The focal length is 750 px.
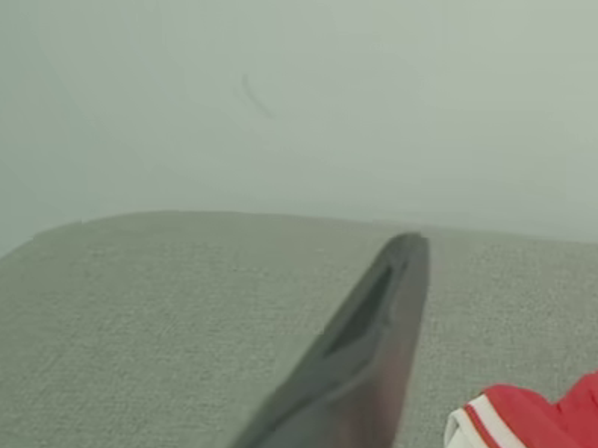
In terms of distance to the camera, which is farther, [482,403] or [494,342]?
[494,342]

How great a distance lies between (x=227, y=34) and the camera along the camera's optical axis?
61.2 centimetres

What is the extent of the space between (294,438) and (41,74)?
64.5 cm

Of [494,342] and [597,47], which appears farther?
[597,47]

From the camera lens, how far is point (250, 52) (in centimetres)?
61.4

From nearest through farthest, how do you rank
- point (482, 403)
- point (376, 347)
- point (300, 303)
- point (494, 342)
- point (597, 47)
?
point (376, 347)
point (482, 403)
point (494, 342)
point (300, 303)
point (597, 47)

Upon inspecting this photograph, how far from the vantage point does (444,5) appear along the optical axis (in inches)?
21.56

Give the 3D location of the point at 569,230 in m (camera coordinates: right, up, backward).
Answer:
(0.219, -0.008, -0.597)

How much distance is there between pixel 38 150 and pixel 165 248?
28.5 cm

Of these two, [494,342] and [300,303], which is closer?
[494,342]

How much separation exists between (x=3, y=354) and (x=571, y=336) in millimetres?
257

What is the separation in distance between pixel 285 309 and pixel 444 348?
84mm

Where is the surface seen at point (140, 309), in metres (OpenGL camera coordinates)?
(-0.073, -0.041, -0.409)

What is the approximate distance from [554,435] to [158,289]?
23.3cm

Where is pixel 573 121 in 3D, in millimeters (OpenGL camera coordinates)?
(208, 80, -555)

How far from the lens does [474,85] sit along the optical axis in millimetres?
567

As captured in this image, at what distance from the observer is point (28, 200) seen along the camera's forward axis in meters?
0.737

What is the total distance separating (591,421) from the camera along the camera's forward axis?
0.844 ft

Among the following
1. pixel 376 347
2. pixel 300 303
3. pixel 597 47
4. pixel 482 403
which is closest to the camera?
pixel 376 347

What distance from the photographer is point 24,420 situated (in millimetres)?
348

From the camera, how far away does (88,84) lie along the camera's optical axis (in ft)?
2.192

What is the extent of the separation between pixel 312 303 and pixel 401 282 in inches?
11.62

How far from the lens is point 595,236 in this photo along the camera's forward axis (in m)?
0.593
